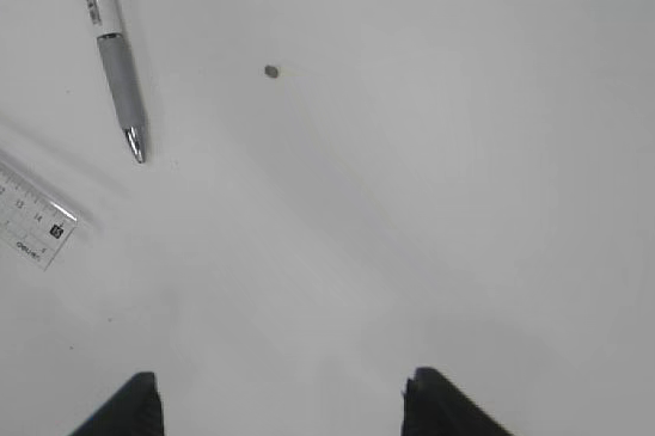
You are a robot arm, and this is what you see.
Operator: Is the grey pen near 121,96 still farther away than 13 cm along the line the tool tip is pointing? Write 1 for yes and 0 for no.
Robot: 1
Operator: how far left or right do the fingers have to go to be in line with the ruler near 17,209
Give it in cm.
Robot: Left by 11.4 cm.
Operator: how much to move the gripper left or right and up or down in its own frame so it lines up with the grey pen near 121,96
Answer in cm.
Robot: Left by 6.7 cm, up by 3.3 cm.
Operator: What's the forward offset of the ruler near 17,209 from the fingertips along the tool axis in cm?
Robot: 15.1 cm.
